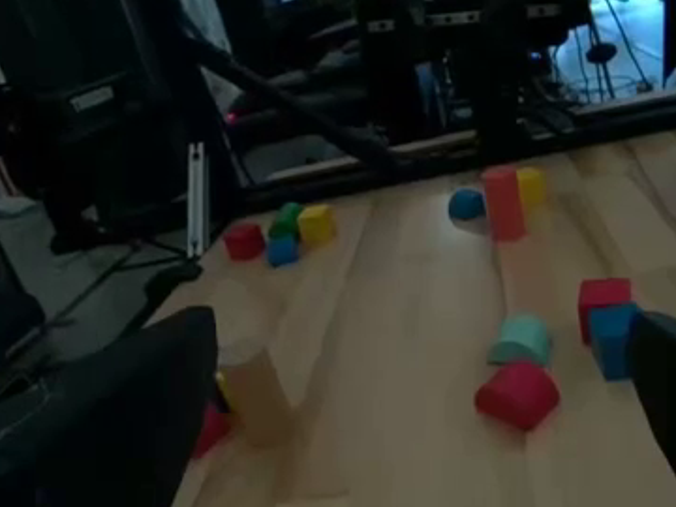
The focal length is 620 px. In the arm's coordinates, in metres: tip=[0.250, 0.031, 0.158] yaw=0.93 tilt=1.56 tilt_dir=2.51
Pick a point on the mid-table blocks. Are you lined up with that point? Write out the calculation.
Mid-table blocks: at (519, 393)
Where the gripper would land if lowered vertically: below the image
Gap right in the image ≈ 0.027 m
Gap up in the image ≈ 0.183 m
Image right, in the arm's axes = (cos(yaw), sin(yaw)) = (cos(0.93), sin(0.93)) = (0.598, 0.802)
Image up, in the arm's axes = (-sin(yaw), cos(yaw)) = (-0.802, 0.598)
Move = gap right × image right + gap up × image up = 0.027 × (0.598, 0.802) + 0.183 × (-0.802, 0.598) = (-0.131, 0.131) m
New position = tip + move = (0.250, 0.031) + (-0.131, 0.131) = (0.119, 0.162) m
Distance to move = √((-0.131)² + 0.131²) = 0.185 m
Lined up (within 0.02 m)? 0.185 ≥ 0.02, so no
